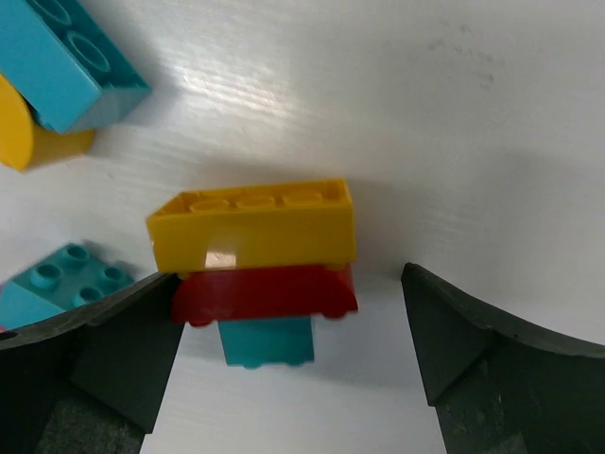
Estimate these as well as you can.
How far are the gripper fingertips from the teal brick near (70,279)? 8.4 centimetres
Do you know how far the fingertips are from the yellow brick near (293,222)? 4.5 centimetres
